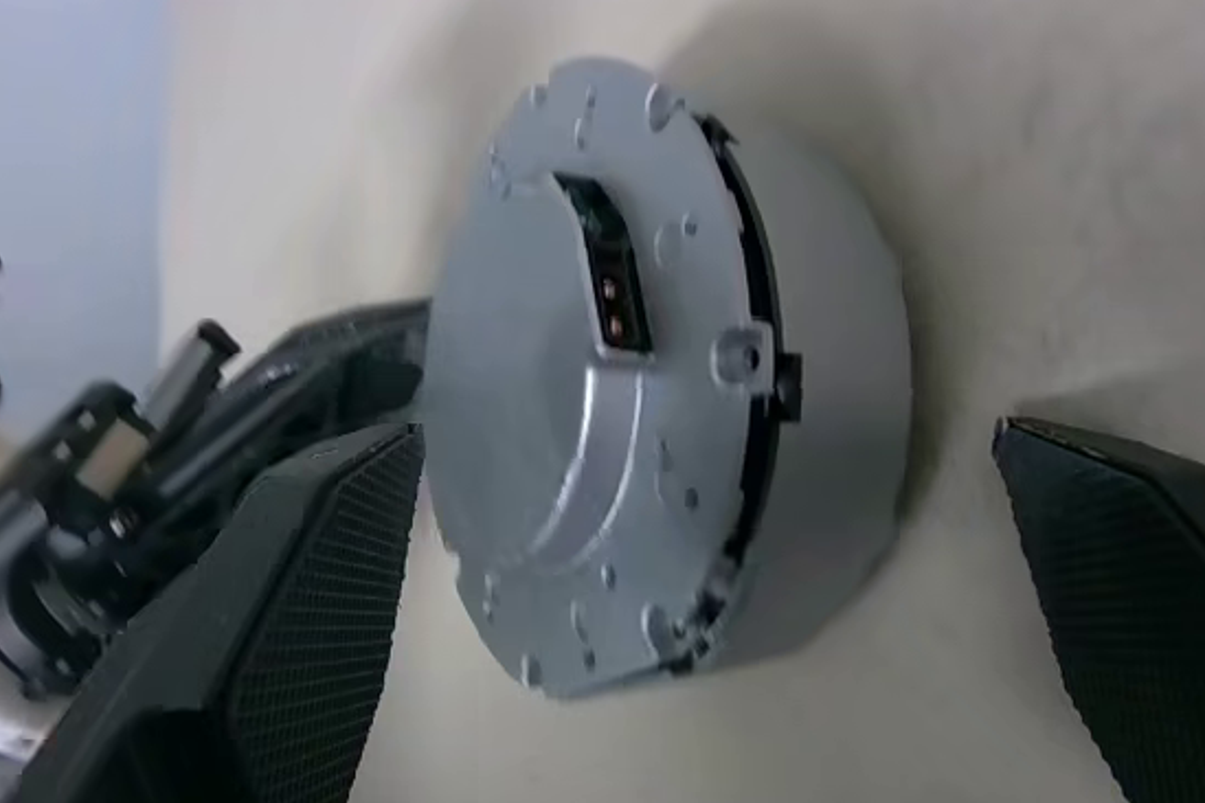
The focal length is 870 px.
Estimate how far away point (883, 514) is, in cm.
10.4
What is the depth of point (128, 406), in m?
0.178
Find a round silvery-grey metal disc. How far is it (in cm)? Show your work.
Position in the image: (582, 457)
Endpoints: (551, 694), (628, 64)
Size in the image = √((628 - 551)² + (694 - 64)²) = 635 px
Real size ≈ 8.1 cm
Depth = focal length × real size / size in the image = 870 × 8.1 / 635 = 11.1 cm
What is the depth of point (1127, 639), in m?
0.075
